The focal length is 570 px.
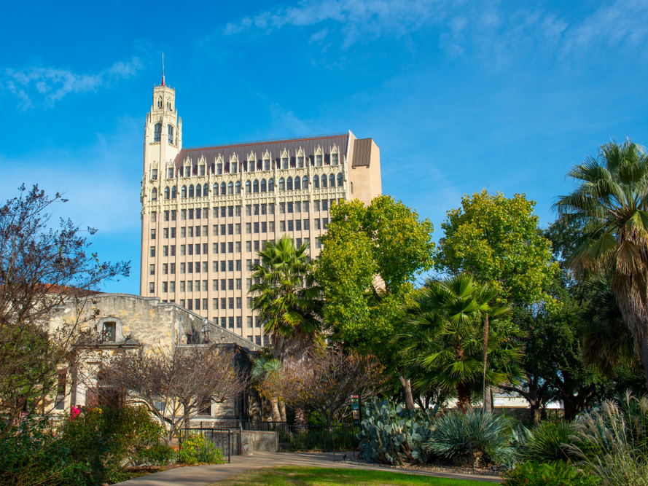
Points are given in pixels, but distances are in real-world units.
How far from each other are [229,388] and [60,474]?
14.4 m

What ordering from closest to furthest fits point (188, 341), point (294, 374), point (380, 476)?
point (380, 476)
point (294, 374)
point (188, 341)

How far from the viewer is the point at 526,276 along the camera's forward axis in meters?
27.8

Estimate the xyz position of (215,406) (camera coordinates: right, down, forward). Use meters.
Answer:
(-6.57, 9.88, 34.21)

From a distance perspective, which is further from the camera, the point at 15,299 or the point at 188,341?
the point at 188,341

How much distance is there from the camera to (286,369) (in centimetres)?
2840

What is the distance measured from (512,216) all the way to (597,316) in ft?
35.4

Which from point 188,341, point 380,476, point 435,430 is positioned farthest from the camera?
point 188,341

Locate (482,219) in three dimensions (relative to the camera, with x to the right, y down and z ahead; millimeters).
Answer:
(8196, -1207, 29619)

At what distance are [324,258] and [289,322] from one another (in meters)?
3.93

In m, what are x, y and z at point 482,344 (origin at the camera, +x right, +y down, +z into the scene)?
(5.13, 3.27, 18.46)

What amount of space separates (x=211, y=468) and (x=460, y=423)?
708 centimetres

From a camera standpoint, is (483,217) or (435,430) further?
(483,217)

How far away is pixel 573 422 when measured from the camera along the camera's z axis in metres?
13.4

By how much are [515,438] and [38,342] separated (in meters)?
12.0

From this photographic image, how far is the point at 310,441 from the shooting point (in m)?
26.0

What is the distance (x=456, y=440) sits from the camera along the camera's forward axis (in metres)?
16.0

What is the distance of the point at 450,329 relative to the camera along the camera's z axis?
19.2m

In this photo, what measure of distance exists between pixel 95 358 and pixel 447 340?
2043cm

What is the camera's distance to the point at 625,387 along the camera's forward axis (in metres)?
29.6

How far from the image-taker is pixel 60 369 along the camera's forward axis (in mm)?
28751

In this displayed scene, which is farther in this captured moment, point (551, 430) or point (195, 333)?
point (195, 333)

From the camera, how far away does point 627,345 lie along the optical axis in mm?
19173
